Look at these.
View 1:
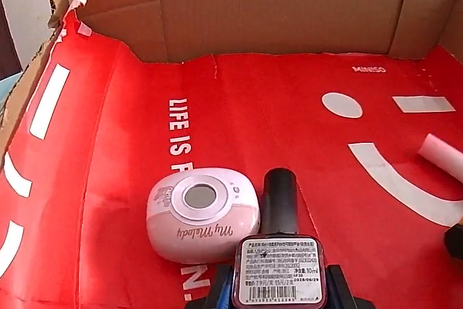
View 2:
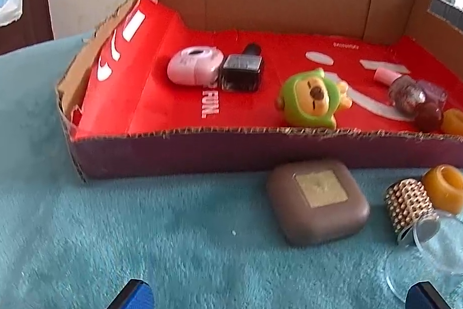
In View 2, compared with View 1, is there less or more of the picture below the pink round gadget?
more
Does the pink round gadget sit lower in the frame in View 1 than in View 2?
yes
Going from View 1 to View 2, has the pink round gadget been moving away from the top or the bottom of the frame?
the bottom
